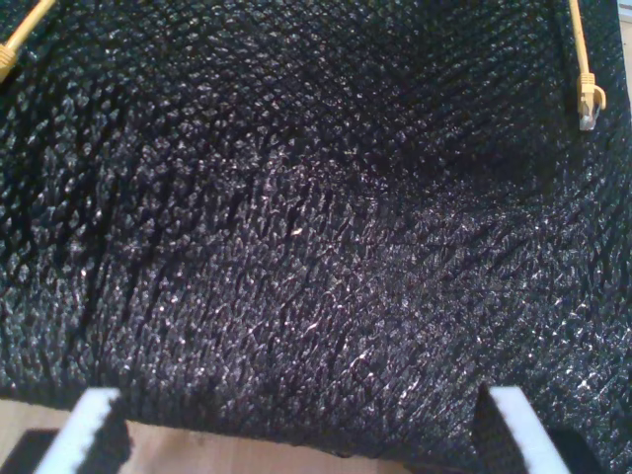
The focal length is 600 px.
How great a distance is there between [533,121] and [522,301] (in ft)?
0.421

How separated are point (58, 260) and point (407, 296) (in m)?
0.170

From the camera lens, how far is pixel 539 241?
0.334 m

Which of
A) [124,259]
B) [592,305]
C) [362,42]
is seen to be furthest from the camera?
[362,42]

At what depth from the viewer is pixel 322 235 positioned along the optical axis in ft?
1.026

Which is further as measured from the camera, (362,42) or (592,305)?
(362,42)

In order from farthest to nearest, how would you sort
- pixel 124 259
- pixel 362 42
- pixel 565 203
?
pixel 362 42 → pixel 565 203 → pixel 124 259

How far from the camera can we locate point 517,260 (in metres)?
0.324

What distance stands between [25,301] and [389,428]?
0.581 feet

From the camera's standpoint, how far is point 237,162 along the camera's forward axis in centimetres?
33.0

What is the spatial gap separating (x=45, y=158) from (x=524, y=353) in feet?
0.864

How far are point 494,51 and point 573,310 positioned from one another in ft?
0.599

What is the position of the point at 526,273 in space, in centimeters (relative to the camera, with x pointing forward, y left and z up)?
(32.1, -11.1, -1.7)

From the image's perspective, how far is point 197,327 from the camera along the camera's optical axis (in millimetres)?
282

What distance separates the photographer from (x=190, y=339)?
279 millimetres

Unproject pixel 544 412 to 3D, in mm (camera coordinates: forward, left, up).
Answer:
(288, -108, -81)

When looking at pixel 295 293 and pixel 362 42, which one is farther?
pixel 362 42

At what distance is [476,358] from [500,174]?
4.63 inches

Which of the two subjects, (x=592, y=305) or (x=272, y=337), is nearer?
(x=272, y=337)

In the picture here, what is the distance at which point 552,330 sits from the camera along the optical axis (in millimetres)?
307

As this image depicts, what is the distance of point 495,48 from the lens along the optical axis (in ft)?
1.317

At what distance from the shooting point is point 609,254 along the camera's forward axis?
0.338 m

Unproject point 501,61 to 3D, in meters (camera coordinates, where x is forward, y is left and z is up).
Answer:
(0.398, -0.121, 0.118)
